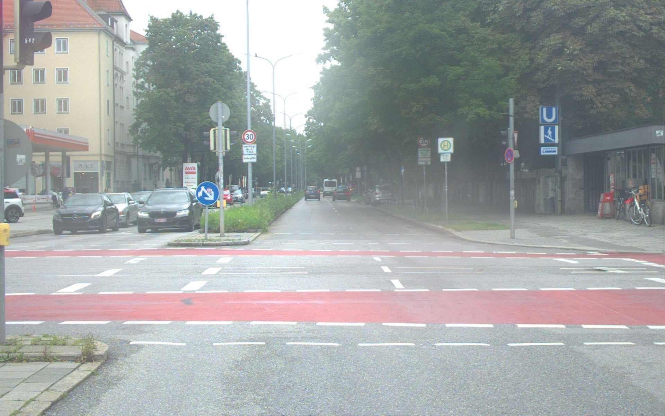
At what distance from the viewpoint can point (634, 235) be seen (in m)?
33.2

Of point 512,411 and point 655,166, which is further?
point 655,166

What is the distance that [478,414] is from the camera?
799 cm

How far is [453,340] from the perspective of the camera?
11.6 m

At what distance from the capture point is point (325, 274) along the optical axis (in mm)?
20075

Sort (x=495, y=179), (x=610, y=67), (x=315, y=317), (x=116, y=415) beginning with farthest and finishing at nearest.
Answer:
(x=495, y=179)
(x=610, y=67)
(x=315, y=317)
(x=116, y=415)

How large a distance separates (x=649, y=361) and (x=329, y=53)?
6450 centimetres

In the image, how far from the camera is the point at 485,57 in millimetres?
47336

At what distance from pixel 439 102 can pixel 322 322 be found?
114 feet

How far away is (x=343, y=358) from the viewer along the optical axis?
10493 mm

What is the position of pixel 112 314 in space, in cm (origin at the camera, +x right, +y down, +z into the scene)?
(-256, 130, 1396)

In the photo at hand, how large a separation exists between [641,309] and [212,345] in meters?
5.85

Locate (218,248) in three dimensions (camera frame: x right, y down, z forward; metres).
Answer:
(-2.65, 1.06, 28.25)

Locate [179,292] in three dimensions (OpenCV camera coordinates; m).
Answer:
(-2.15, 1.26, 16.91)

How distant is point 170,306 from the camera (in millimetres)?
14869

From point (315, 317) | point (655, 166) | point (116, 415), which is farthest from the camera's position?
point (655, 166)

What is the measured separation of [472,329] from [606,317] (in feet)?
6.90

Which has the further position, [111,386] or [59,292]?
[59,292]

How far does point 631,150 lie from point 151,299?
29439mm

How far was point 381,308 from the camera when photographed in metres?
14.5

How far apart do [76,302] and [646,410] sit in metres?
9.29

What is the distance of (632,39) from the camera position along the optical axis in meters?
46.7

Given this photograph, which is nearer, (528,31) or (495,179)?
(528,31)
